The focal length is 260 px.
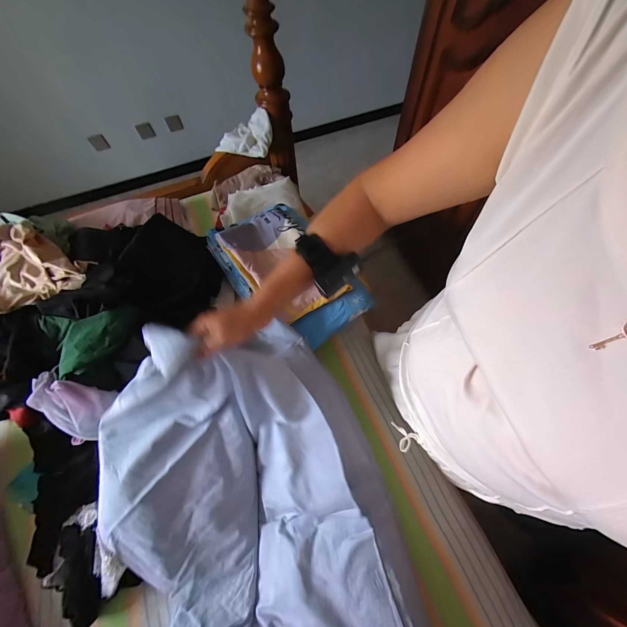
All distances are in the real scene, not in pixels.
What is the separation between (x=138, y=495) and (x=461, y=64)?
1.449 m

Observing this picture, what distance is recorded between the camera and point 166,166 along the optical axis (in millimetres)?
1979

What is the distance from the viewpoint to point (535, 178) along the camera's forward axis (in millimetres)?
191

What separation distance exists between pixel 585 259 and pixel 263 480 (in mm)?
623

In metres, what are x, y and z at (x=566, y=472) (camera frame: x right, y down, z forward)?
(0.196, 0.123, 0.205)

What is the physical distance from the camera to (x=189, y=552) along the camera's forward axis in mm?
517

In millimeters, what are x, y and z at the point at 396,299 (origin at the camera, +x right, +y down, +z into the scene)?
(229, -38, 731)

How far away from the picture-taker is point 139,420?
0.523 metres

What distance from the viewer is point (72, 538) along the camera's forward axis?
541 millimetres

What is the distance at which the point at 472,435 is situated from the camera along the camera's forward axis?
28.1 cm

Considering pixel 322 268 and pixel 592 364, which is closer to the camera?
pixel 592 364

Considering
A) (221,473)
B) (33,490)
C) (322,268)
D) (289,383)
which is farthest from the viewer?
(33,490)

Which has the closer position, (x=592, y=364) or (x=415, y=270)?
(x=592, y=364)

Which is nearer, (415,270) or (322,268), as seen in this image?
(322,268)

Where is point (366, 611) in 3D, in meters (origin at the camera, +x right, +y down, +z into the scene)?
(0.091, 0.515, 0.456)

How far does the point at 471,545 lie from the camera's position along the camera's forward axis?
58.4 centimetres

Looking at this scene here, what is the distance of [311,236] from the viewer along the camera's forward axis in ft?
1.207

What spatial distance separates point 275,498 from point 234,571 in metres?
0.160

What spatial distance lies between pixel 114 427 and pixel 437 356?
23.74 inches

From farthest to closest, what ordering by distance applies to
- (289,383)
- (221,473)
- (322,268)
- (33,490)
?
(33,490) → (221,473) → (289,383) → (322,268)

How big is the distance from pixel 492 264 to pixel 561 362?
0.093 meters

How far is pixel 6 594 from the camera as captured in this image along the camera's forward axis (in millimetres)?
519

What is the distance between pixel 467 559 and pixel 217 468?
567mm
